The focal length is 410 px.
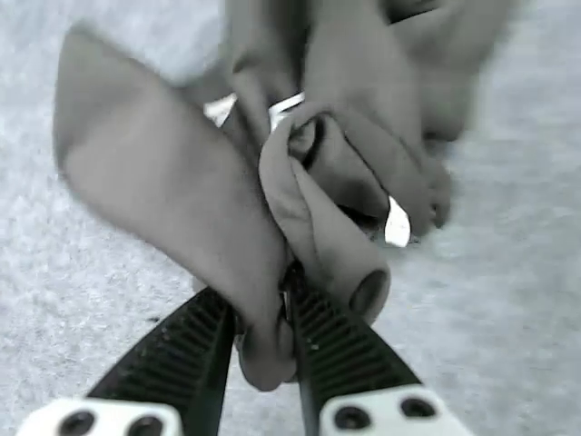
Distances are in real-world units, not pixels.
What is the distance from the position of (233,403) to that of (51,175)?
0.504ft

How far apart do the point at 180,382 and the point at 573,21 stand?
0.716 ft

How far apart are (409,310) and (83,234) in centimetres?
17.2

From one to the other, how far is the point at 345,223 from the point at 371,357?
5.4 cm

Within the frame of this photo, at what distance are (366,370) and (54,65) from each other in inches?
7.50

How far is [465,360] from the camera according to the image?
0.716 ft

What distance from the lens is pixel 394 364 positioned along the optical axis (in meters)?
0.100

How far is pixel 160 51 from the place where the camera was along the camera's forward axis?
0.190 metres

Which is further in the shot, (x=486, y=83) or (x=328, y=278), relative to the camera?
(x=486, y=83)

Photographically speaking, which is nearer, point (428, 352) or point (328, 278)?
point (328, 278)

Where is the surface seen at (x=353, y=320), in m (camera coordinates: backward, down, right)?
(-0.117, 0.030, 0.021)

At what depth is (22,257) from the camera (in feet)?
0.705

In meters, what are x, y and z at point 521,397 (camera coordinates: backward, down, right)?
(-0.222, 0.099, 0.130)

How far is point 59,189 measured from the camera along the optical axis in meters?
0.207

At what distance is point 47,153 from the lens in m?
0.203

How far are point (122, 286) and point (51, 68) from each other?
11.1cm

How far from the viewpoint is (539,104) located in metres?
0.193

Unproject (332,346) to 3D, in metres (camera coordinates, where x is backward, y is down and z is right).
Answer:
(-0.107, 0.034, 0.014)

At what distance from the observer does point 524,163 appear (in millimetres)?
198

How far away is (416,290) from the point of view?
0.211 metres

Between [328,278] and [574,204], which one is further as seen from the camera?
[574,204]
